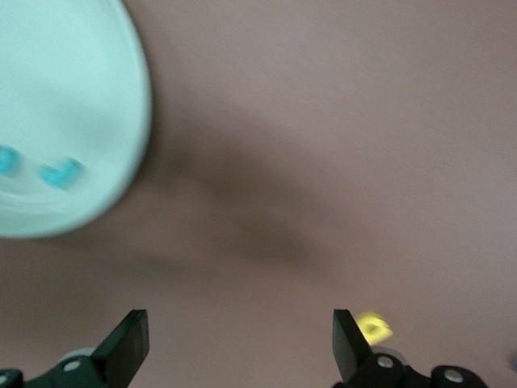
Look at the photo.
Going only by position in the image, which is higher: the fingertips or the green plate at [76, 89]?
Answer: The green plate at [76, 89].
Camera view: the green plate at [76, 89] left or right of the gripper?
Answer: Left.
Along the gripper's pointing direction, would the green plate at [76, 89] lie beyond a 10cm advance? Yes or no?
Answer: No.
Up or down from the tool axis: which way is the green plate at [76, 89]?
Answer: Up.
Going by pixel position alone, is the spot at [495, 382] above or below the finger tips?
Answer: Below.
